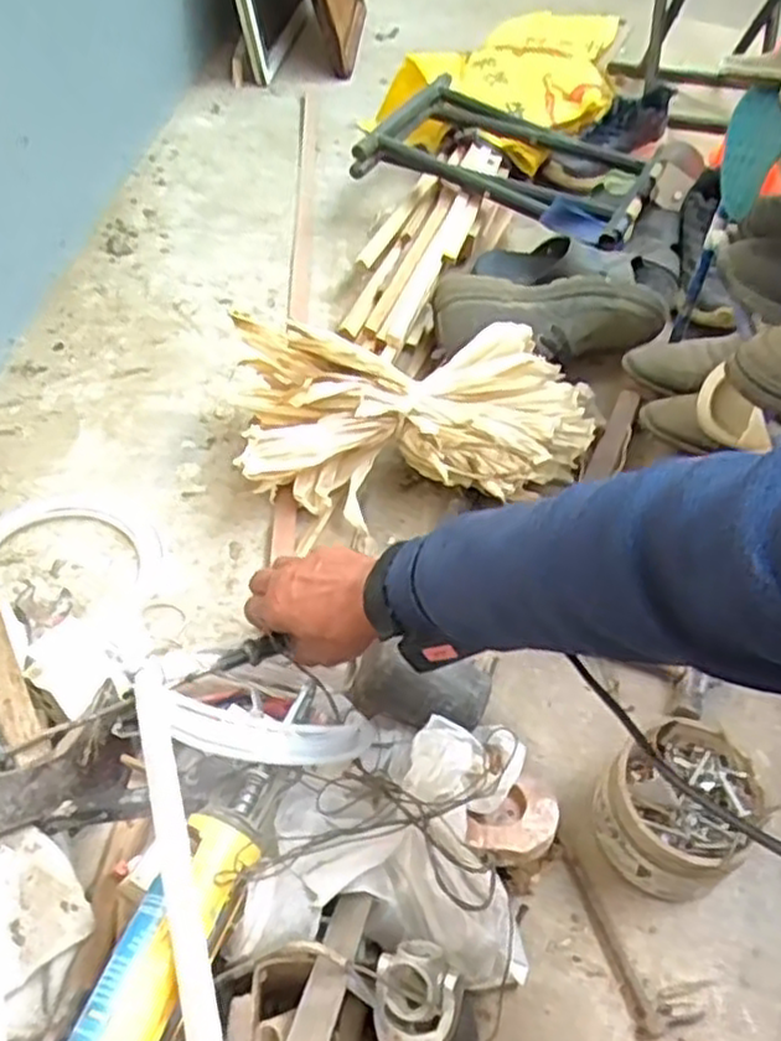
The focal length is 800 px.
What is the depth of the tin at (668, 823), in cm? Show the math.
Opposite edges: (612, 868), (742, 753)
Real size ≈ 12.7 cm
Size in the image = sqrt((742 - 612)^2 + (868 - 753)^2) = 174 px
Distance = focal length * real size / size in the image = 800 * 12.7 / 174 = 58.4 cm
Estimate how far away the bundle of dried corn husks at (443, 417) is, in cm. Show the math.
Opposite edges: (247, 405), (598, 419)
Real size ≈ 34.9 cm
Size in the image = sqrt((598 - 247)^2 + (419 - 405)^2) = 351 px
Distance = focal length * real size / size in the image = 800 * 34.9 / 351 = 79.5 cm
